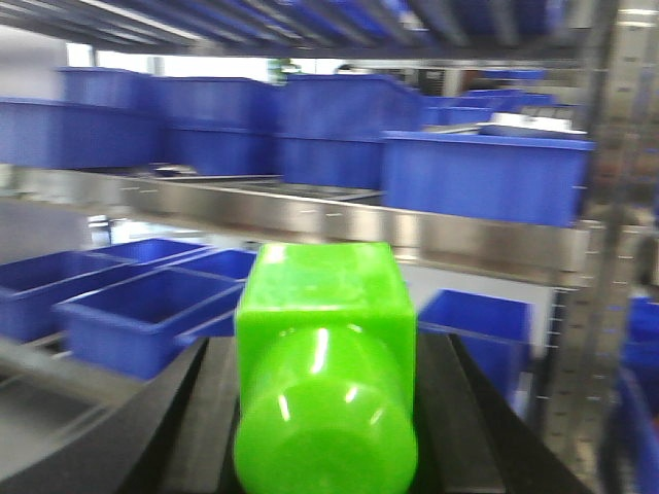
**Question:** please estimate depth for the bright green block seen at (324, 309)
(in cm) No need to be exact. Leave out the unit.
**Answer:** 9

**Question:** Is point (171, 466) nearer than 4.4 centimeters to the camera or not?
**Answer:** no

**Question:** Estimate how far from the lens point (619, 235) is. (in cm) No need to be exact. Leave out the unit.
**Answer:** 94

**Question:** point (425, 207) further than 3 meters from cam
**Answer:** no

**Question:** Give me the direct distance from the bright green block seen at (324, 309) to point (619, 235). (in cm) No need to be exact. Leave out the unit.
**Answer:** 102

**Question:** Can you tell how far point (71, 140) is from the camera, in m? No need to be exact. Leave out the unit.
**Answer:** 1.21

